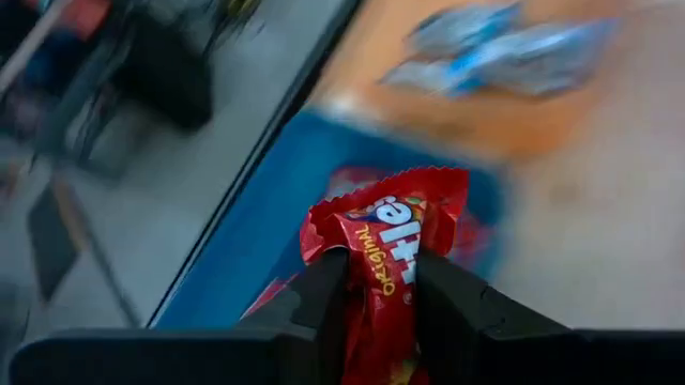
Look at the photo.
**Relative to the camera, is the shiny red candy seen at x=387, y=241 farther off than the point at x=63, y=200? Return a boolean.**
False

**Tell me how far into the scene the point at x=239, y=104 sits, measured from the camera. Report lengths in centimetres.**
~214.2 cm

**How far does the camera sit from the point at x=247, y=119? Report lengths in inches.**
~79.8 in

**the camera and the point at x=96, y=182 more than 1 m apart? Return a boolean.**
True

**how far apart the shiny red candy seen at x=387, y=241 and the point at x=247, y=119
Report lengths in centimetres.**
~207.3 cm

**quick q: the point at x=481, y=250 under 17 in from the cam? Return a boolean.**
True

